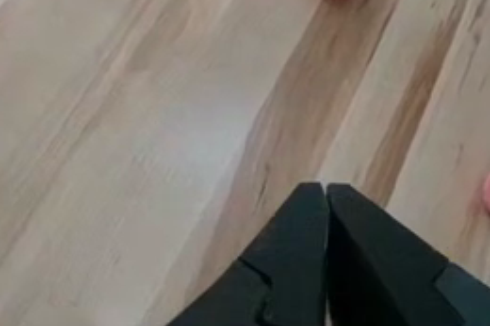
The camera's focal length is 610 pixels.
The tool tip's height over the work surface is 0.19 m.
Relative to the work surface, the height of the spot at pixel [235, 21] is 0.00 m.
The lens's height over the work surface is 0.29 m.
